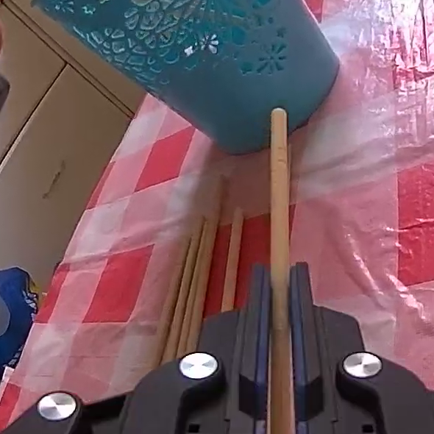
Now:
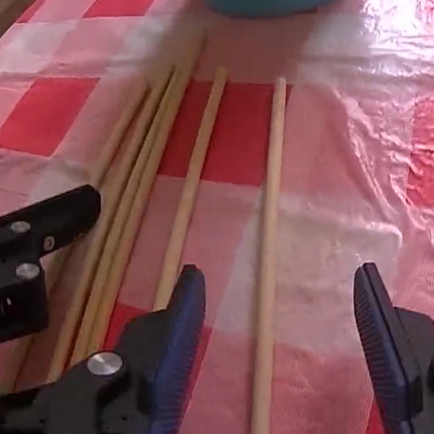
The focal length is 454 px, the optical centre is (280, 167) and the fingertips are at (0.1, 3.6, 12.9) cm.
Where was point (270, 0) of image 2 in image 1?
[262, 132]
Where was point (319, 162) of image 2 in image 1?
[323, 271]
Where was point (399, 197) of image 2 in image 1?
[392, 282]
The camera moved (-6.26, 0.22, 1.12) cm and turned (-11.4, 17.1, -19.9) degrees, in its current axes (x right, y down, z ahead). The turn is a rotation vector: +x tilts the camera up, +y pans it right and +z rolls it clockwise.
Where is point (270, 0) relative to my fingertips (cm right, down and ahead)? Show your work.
Match in image 1: (262, 132)
Lens distortion: small
Without the rotation = (262, 132) rotated by (11.4, -17.1, 19.9) degrees = (151, 6)
Shift in x = 151 - 270 = -119 px
Pixels from centre = 151 - 280 = -129 px
Depth = (focal length * move right - pixels from centre * move ahead) / shift = (454 * (-6.26) - (-129) * 1.12) / (-119) = (-2842.04 - (-144.48)) / (-119) = -2697.56 / (-119) = 22.7 cm
Right of the camera: about -0.5 cm
Down from the camera: about -8.8 cm
Offset = (right, down, depth) - fingertips = (-0.5, -8.8, 22.7) - (0.1, 3.6, 12.9) = (-0.6, -12.4, 9.8) cm
Between the fingers? no
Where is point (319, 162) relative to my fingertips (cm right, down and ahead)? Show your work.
Match in image 1: (323, 271)
Lens distortion: small
Without the rotation = (323, 271) rotated by (11.4, -17.1, 19.9) degrees = (166, 166)
Shift in x = 166 - 319 = -153 px
Pixels from centre = 166 - 280 = -114 px
Depth = (focal length * move right - pixels from centre * move ahead) / shift = (454 * (-6.26) - (-114) * 1.12) / (-153) = (-2842.04 - (-127.68)) / (-153) = -2714.36 / (-153) = 17.7 cm
Right of the camera = (x - centre x) * depth / focal length = (319 - 280) * 17.7 / 454 = 1.5 cm
Down from the camera = (y - centre y) * depth / focal length = (162 - 167) * 17.7 / 454 = -0.2 cm
Offset = (right, down, depth) - fingertips = (1.5, -0.2, 17.7) - (0.1, 3.6, 12.9) = (1.4, -3.8, 4.8) cm
Between the fingers? no
